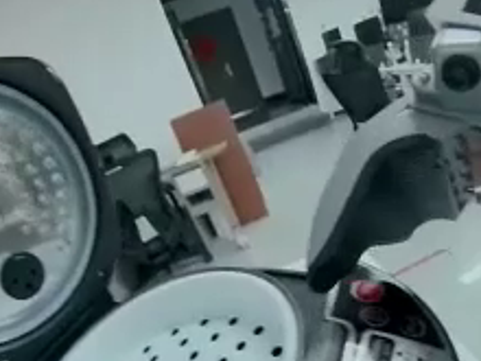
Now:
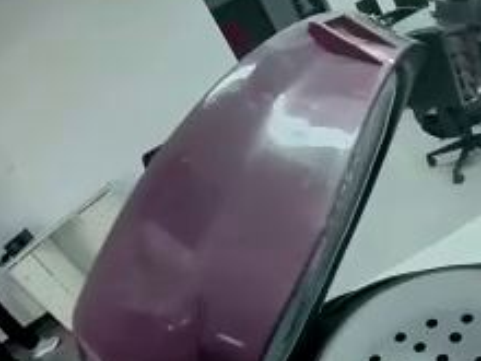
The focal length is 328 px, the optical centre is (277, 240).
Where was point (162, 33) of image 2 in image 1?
[123, 40]
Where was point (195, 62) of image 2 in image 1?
[151, 71]
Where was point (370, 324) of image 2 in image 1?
[146, 316]
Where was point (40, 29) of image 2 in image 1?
[6, 20]
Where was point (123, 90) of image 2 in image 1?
[77, 90]
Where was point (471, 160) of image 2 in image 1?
hidden
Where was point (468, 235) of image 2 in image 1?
hidden
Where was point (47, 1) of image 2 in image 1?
out of view
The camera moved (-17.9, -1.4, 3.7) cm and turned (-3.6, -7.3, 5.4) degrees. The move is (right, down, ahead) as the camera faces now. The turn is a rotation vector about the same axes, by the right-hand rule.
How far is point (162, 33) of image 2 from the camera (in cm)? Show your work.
Same point in image 1: (123, 40)
Lens distortion: too large to triangulate
Estimated depth ~ 203.6 cm
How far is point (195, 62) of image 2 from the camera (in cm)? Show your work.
Same point in image 1: (151, 71)
Lens distortion: too large to triangulate
Estimated depth ~ 218.1 cm
